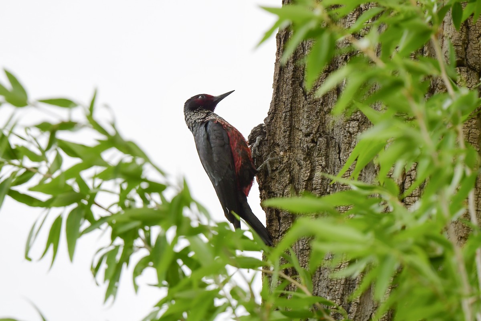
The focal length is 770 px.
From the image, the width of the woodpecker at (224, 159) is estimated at 7.2 centimeters.
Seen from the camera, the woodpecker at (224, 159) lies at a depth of 111.6 centimeters.
